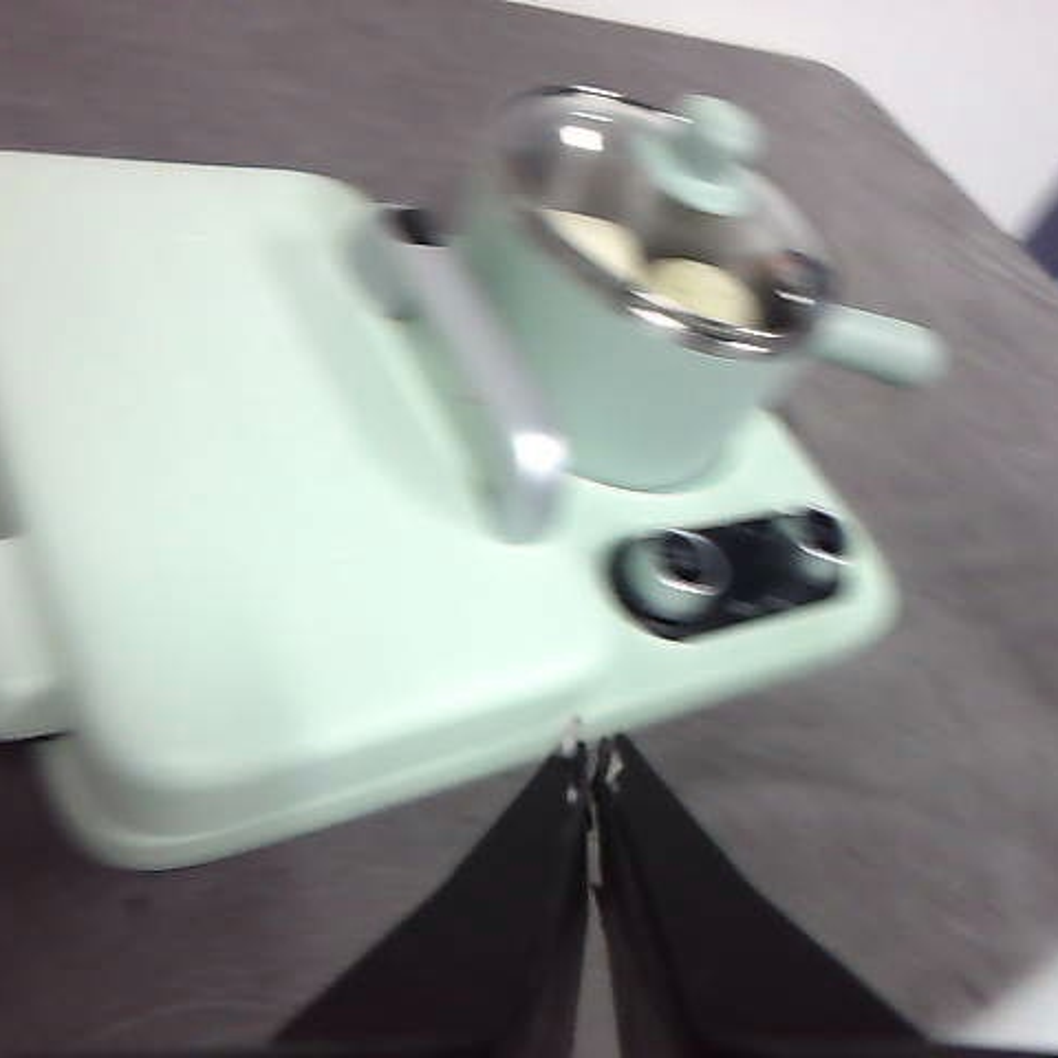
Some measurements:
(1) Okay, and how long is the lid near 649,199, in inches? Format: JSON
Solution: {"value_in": 5.9}
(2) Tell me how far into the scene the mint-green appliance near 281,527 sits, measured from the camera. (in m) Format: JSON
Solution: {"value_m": 0.299}
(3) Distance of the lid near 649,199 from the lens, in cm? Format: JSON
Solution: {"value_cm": 39.5}
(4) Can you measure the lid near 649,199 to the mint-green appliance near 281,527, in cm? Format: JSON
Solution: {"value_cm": 19.8}
